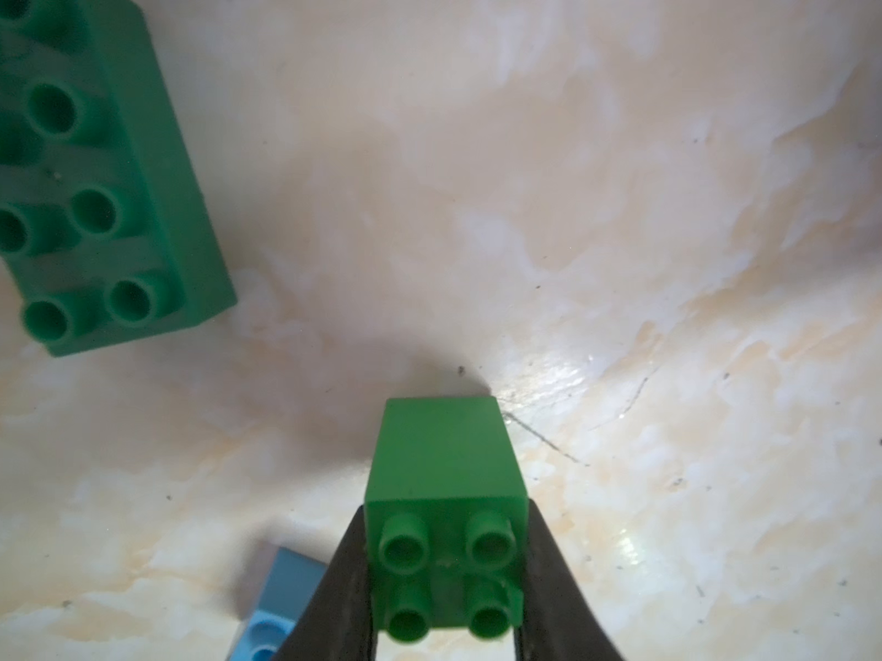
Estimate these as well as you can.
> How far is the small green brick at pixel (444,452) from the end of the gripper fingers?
roughly 2.7 cm
